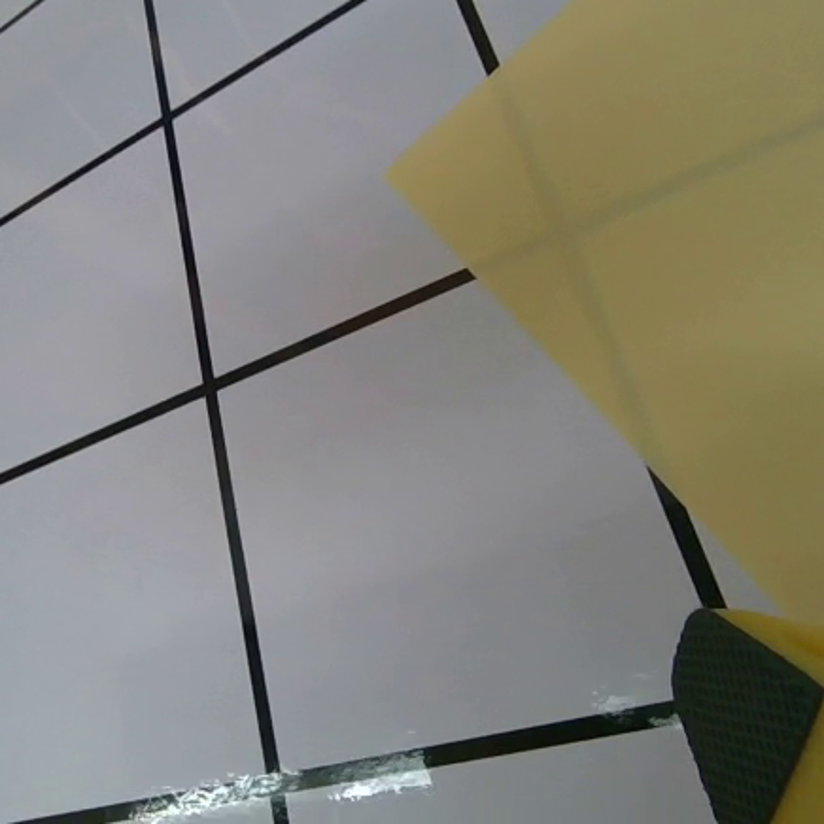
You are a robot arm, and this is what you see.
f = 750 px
How far ahead along the tool axis is the yellow paper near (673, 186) from the TCP, in m? Answer in JSON. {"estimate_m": 0.097}
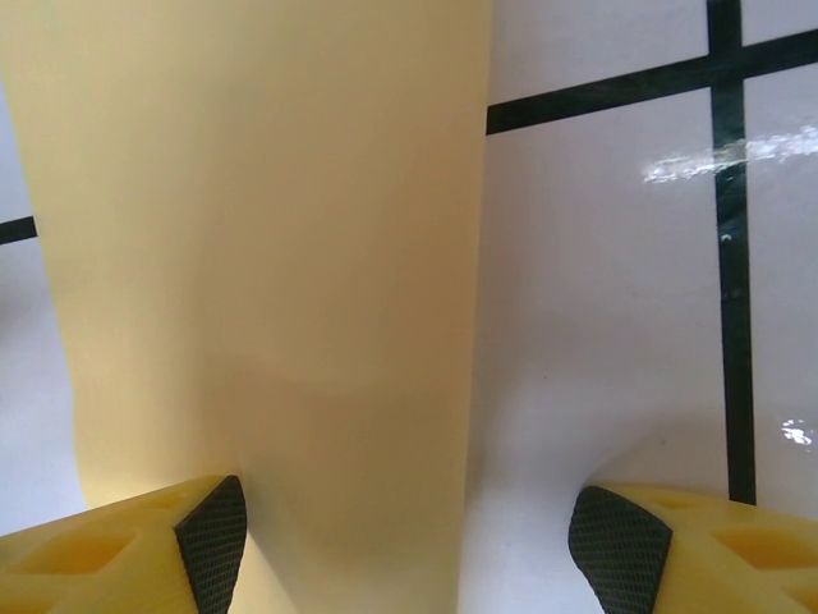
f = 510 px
How far ahead along the tool axis is the yellow paper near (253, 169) from the TCP, in m? Answer in JSON. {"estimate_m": 0.015}
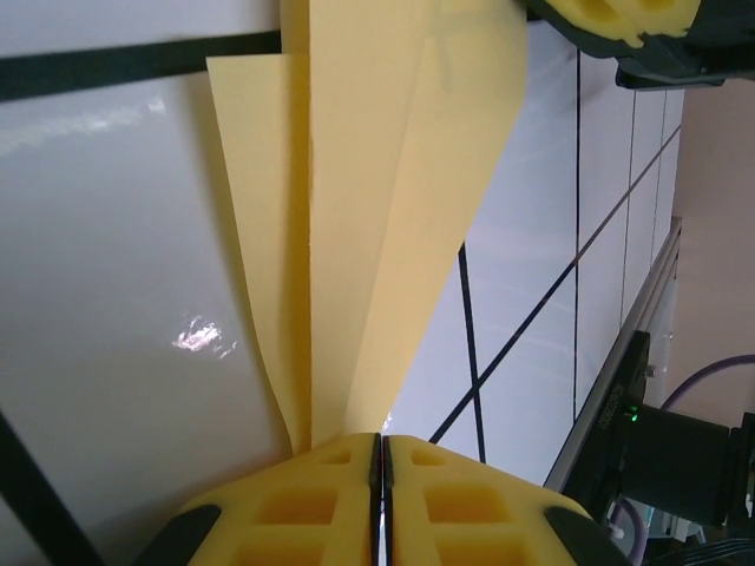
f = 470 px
How far ahead along the tool axis is the yellow paper near (261, 93) from the TCP, in m? Answer in JSON. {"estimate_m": 0.006}
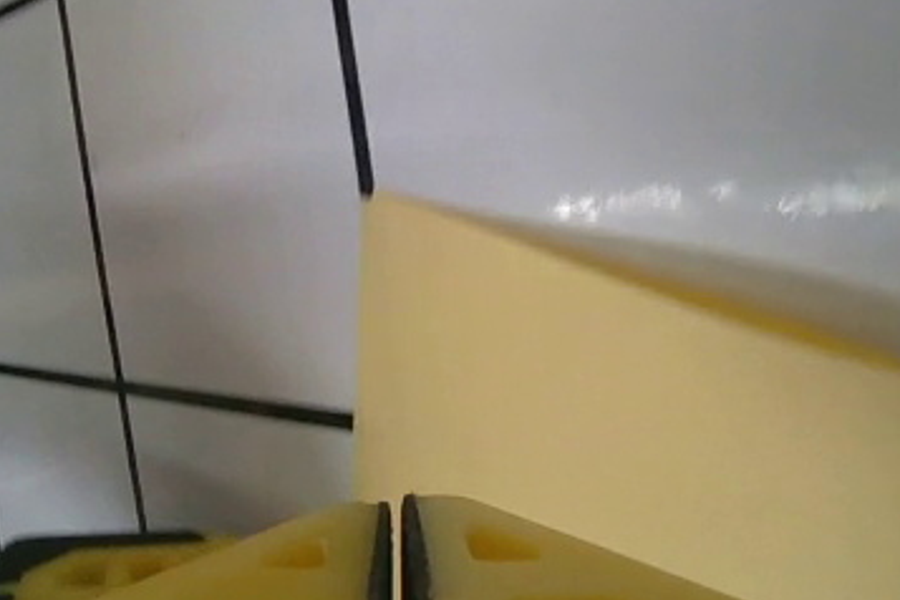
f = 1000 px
How far ahead along the tool axis is the yellow paper near (717, 437) from the TCP, in m? Answer in JSON. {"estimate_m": 0.033}
